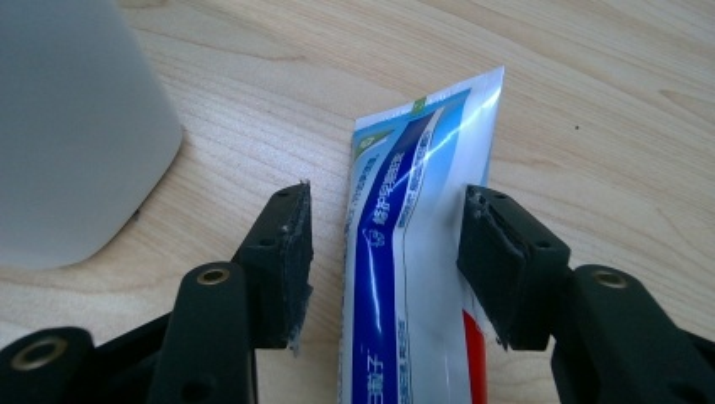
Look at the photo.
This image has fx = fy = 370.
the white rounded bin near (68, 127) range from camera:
3 in.
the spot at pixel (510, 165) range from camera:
6 in.
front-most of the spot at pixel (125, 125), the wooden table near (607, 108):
The spot at pixel (125, 125).
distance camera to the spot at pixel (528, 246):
3 in.
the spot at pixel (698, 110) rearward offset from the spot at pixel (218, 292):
4 in.
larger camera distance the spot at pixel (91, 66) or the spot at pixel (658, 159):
The spot at pixel (658, 159).
